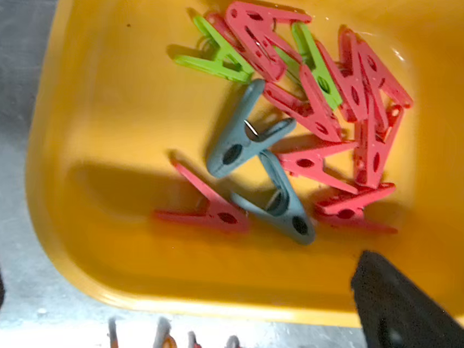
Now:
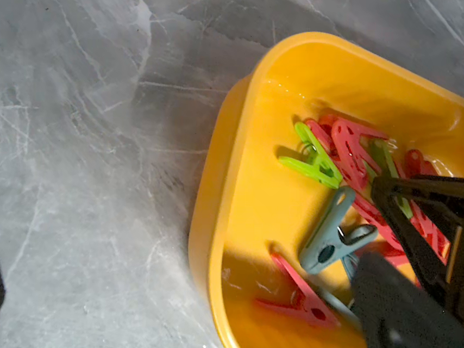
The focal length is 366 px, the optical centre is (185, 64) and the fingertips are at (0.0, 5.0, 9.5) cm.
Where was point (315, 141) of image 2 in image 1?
[217, 34]
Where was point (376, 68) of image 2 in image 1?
out of view
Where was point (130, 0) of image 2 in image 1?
out of view
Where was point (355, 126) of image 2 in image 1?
[267, 10]
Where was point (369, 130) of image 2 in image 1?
[286, 14]
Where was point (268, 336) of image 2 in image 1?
[163, 249]
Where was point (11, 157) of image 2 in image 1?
out of view
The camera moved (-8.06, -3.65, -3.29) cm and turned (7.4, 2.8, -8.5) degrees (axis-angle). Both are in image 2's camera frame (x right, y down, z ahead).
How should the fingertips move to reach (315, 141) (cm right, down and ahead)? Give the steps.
Same point in image 1: (217, 34)
Lens distortion: small
With the camera's turn undone = (217, 34) rotated by (-7.4, -2.8, 8.5) degrees = (200, 85)
Parallax in x = 200 - 315 = -115 px
Pixels from centre = 200 - 185 = 15 px
Depth = (focal length * move right - pixels from centre * move ahead) / parallax = (366 * (-8.06) - 15 * (-3.29)) / (-115) = (-2949.96 - (-49.35)) / (-115) = -2900.61 / (-115) = 25.2 cm
Right of the camera: about 9.0 cm
Down from the camera: about 5.0 cm
Offset = (right, down, depth) - fingertips = (9.0, 5.0, 25.2) - (0.0, 5.0, 9.5) = (9.0, 0.0, 15.7) cm
Is that point where the fingertips would close? no
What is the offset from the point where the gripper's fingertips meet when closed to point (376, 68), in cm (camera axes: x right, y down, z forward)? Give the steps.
Same point in image 1: out of view, so can't triangulate
Estimated depth: about 21.2 cm
Right of the camera = (x - centre x) * depth / focal length = (376 - 185) * 21.2 / 366 = 11.1 cm
Down from the camera = (y - centre y) * depth / focal length = (68 - 64) * 21.2 / 366 = 0.2 cm
Offset = (right, down, depth) - fingertips = (11.1, 0.2, 21.2) - (0.0, 5.0, 9.5) = (11.1, -4.8, 11.7) cm
Is that point where the fingertips would close? no
